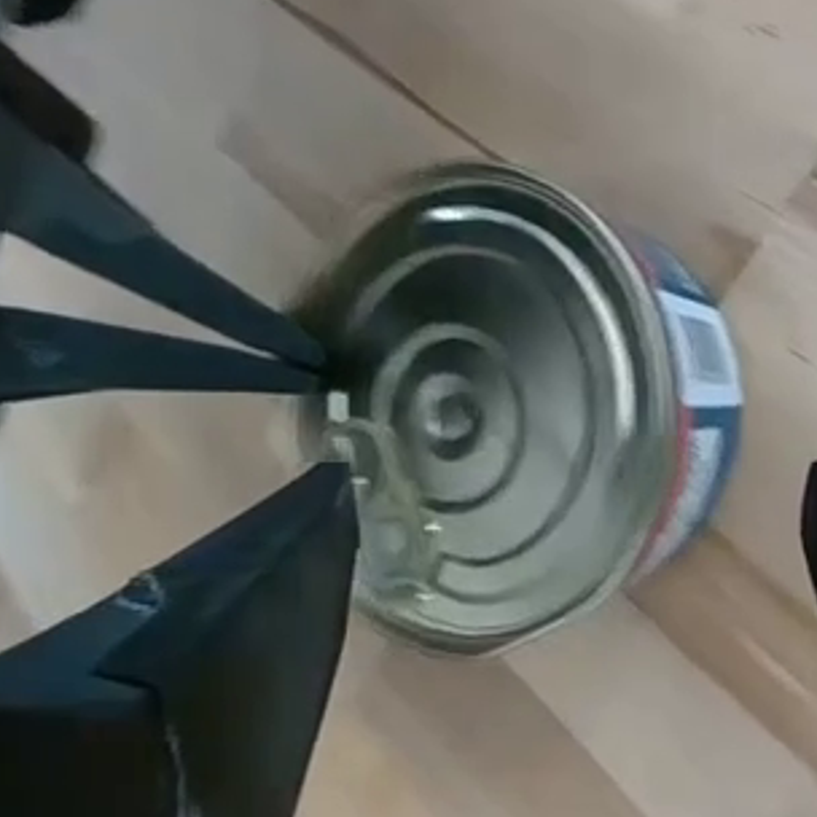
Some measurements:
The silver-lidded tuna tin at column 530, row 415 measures 8 centimeters across.
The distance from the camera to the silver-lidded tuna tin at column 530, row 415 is 15 centimeters.
